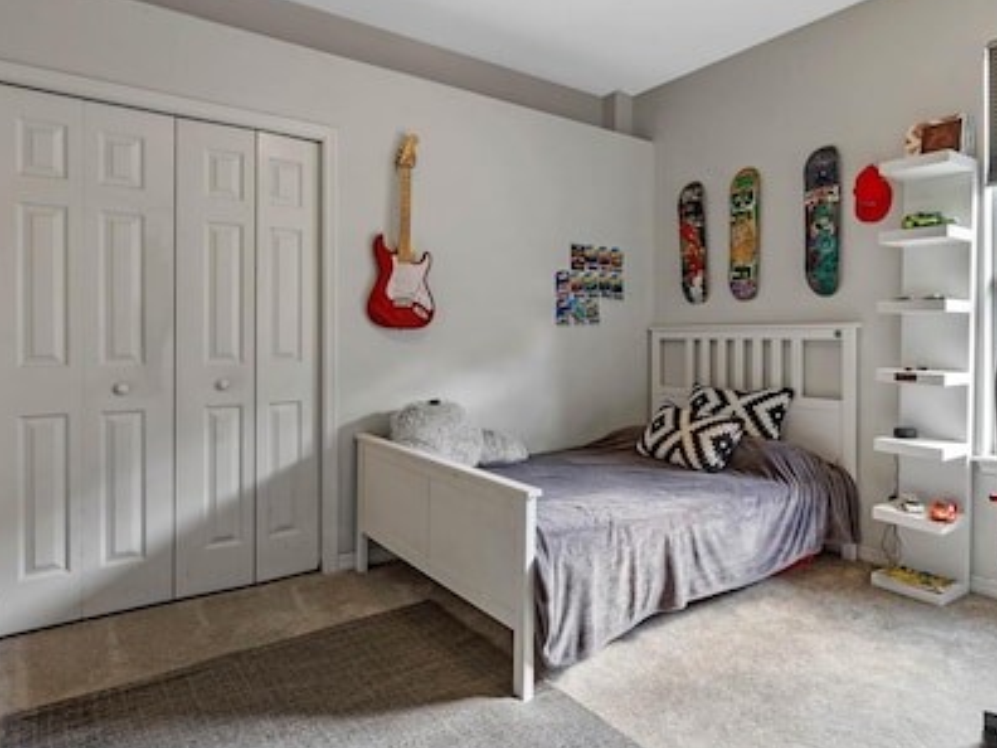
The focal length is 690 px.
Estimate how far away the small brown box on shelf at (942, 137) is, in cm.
290.7
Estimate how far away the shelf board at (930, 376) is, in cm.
281.6
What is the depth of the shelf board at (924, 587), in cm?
280.1
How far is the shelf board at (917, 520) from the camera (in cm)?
277.0
